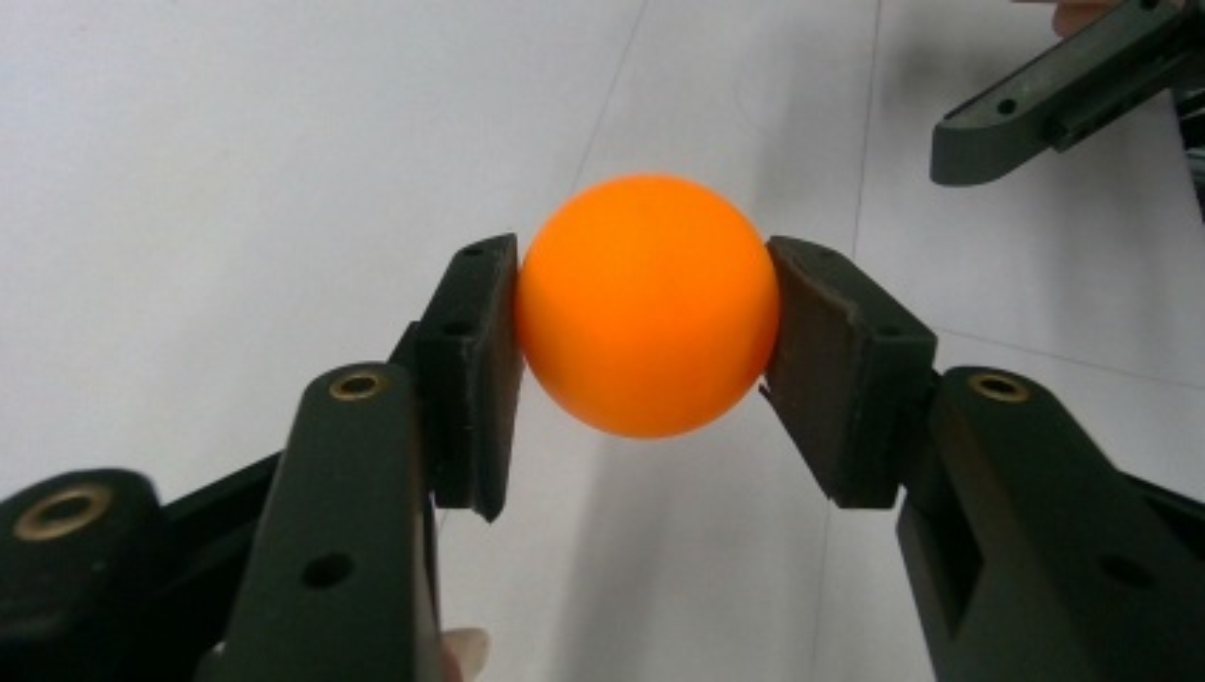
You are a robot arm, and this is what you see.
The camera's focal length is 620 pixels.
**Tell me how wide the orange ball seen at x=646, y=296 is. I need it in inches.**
1.4 inches

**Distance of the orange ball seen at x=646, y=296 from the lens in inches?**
2.9 inches

